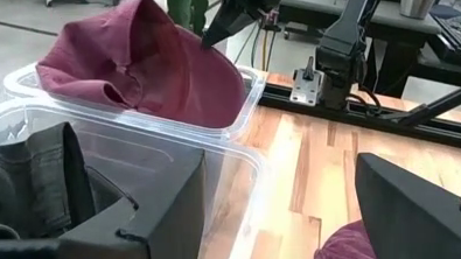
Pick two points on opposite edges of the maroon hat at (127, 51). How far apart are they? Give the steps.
Actual span: about 20.6 cm
Opposite edges: (59, 36), (240, 76)
Apparent span = sqrt((240 - 59)^2 + (76 - 36)^2) = 185 px
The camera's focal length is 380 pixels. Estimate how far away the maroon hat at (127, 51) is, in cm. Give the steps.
Distance = focal length * actual span / apparent span = 380 * 20.6 / 185 = 42.3 cm
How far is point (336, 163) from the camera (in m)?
0.60
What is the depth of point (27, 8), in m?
3.83
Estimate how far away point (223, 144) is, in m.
0.34
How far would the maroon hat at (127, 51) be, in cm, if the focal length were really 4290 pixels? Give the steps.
Distance = focal length * actual span / apparent span = 4290 * 20.6 / 185 = 477.7 cm
